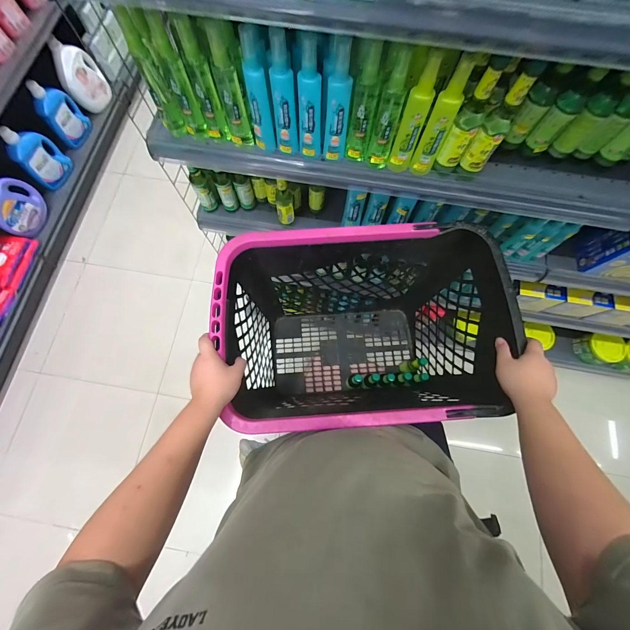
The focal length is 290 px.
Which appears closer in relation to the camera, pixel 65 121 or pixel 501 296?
pixel 501 296

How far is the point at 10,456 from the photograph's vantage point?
1.252m

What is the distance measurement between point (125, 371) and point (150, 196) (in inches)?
41.80

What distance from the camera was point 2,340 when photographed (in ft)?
4.167

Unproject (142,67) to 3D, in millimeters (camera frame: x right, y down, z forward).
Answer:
(-248, -355, 420)

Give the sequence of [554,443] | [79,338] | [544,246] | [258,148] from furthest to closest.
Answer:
[79,338]
[544,246]
[258,148]
[554,443]

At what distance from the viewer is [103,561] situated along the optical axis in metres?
0.295

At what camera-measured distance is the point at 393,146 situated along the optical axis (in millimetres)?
477

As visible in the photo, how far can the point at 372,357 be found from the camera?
0.960m

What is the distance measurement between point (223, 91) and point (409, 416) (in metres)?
0.590

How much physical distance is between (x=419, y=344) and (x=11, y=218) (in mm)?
1827

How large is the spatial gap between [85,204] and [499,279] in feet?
6.786

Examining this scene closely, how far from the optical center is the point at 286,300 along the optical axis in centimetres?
92.1

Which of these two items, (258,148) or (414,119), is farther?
(258,148)

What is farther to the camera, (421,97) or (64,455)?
(64,455)

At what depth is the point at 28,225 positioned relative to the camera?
1.387m

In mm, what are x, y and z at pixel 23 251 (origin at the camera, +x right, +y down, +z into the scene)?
(-1369, -300, 1372)

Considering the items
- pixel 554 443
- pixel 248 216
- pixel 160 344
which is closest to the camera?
pixel 554 443

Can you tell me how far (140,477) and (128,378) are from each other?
1.648 meters

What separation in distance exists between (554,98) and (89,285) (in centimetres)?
194.0

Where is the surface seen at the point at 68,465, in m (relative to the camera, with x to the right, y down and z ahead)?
(-1.165, 0.714, 1.385)

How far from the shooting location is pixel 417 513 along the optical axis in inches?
10.11

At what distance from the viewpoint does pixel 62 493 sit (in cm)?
136.0
